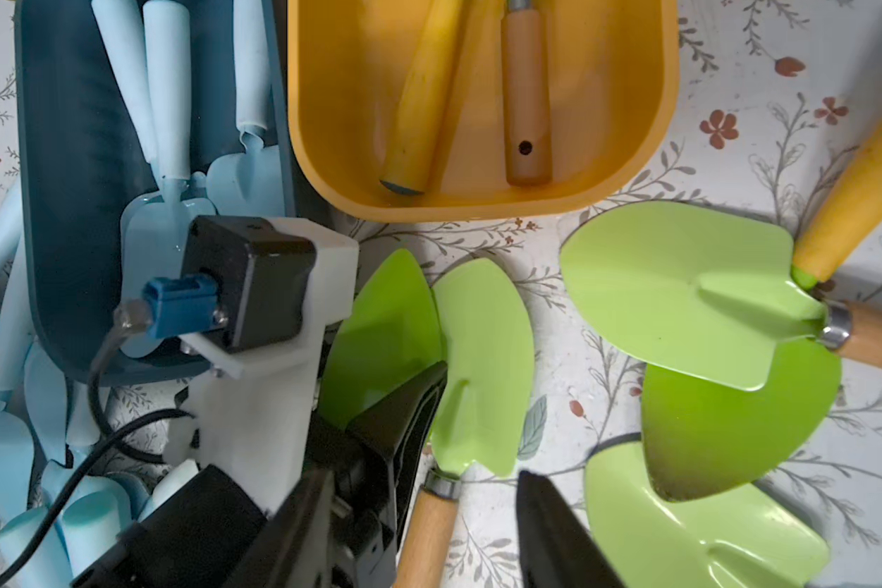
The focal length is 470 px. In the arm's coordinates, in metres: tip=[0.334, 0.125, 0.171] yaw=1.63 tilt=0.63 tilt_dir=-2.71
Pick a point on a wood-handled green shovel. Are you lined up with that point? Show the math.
Wood-handled green shovel: at (486, 357)
Where the gripper would land if lowered straight down: (512, 375)
Offset right in the image ≈ -0.014 m
Offset up in the image ≈ 0.009 m
Image right, in the arm's axes = (cos(yaw), sin(yaw)) = (cos(1.63), sin(1.63)) = (-0.059, 0.998)
Image up, in the arm's axes = (-sin(yaw), cos(yaw)) = (-0.998, -0.059)
Move = offset right × image right + offset up × image up = -0.014 × (-0.059, 0.998) + 0.009 × (-0.998, -0.059) = (-0.008, -0.015) m
New position = tip + move = (0.334, 0.125) + (-0.008, -0.015) = (0.326, 0.110) m
Distance to move = √((-0.008)² + (-0.015)²) = 0.017 m
Lined up (within 0.02 m)? 0.017 < 0.02, so yes
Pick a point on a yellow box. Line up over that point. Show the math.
Yellow box: at (664, 94)
Where the gripper would land if lowered straight down: (512, 375)
Offset right in the image ≈ 0.065 m
Offset up in the image ≈ 0.108 m
Image right, in the arm's axes = (cos(yaw), sin(yaw)) = (cos(1.63), sin(1.63)) = (-0.059, 0.998)
Image up, in the arm's axes = (-sin(yaw), cos(yaw)) = (-0.998, -0.059)
Move = offset right × image right + offset up × image up = 0.065 × (-0.059, 0.998) + 0.108 × (-0.998, -0.059) = (-0.112, 0.058) m
New position = tip + move = (0.334, 0.125) + (-0.112, 0.058) = (0.222, 0.183) m
Distance to move = √((-0.112)² + 0.058²) = 0.126 m
Lined up before moving (within 0.02 m)? 0.126 ≥ 0.02, so no
